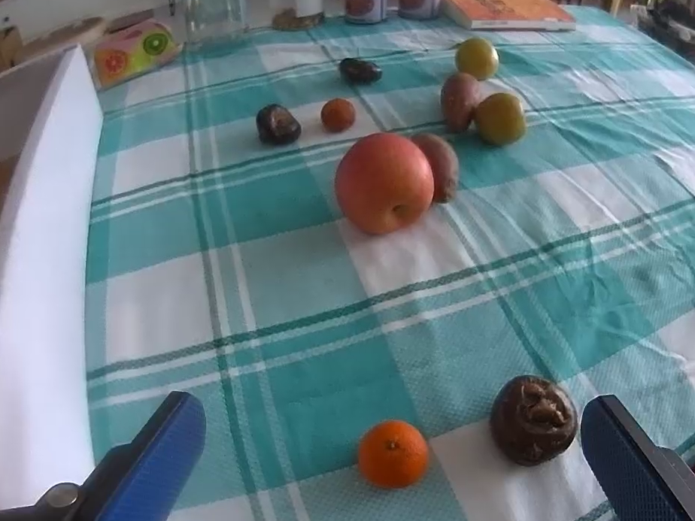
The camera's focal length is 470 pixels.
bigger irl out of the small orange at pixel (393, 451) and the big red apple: the big red apple
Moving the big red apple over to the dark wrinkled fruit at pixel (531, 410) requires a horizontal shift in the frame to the right.
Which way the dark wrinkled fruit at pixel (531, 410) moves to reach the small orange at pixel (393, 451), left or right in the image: left.
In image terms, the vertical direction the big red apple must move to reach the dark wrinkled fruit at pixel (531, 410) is down.
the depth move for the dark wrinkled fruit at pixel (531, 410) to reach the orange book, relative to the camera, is farther
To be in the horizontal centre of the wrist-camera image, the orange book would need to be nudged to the left.
